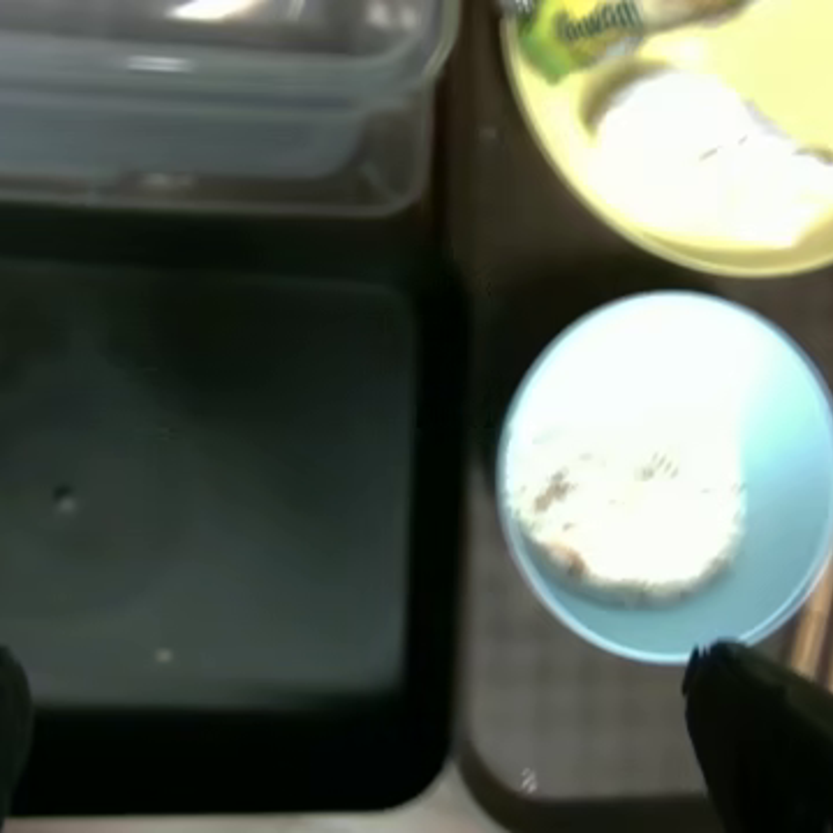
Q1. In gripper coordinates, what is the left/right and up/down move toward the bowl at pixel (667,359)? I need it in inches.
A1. 4.5 in right, then 1.1 in down.

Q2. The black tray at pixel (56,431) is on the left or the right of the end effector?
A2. Left.

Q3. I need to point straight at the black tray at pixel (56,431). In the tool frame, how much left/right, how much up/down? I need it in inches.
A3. 4.1 in left, then 1.9 in down.

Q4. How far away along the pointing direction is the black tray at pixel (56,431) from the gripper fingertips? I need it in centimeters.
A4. About 16.5 cm.

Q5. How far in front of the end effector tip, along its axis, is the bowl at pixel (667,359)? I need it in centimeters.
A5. About 18.5 cm.

